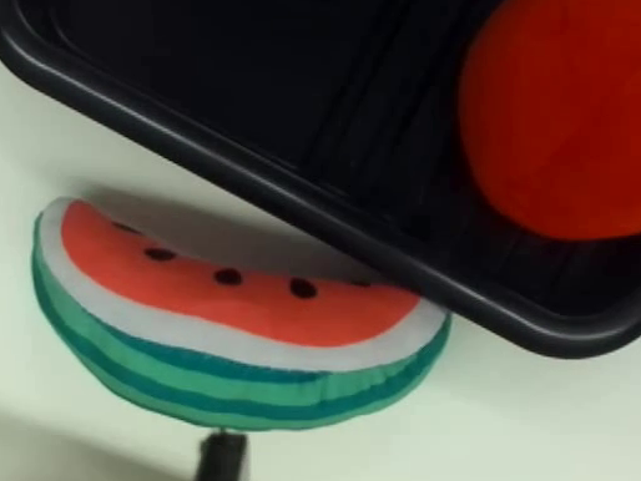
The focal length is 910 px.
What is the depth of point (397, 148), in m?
0.302
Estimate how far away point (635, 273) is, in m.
0.290
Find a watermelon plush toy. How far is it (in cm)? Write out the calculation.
Pixel: (241, 349)
Edge pixels: (35, 284), (413, 388)
Apparent size = sqrt((413 - 35)^2 + (388 - 284)^2) = 392 px
True size: about 11.7 cm
Depth = focal length * true size / apparent size = 910 * 11.7 / 392 = 27.2 cm
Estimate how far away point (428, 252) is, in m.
0.288
